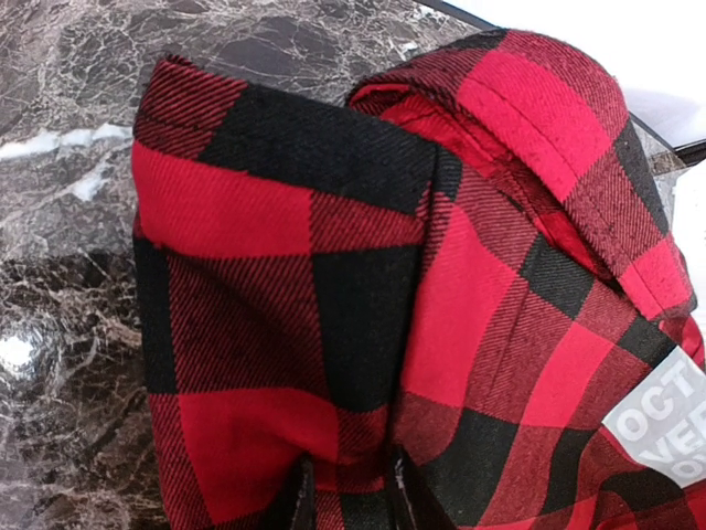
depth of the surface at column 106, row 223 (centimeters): 8.1
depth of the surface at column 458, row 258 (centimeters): 7.5
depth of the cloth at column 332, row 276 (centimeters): 7.0
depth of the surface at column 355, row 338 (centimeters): 7.4
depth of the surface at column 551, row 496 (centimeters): 12.8
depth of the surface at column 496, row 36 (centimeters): 7.3
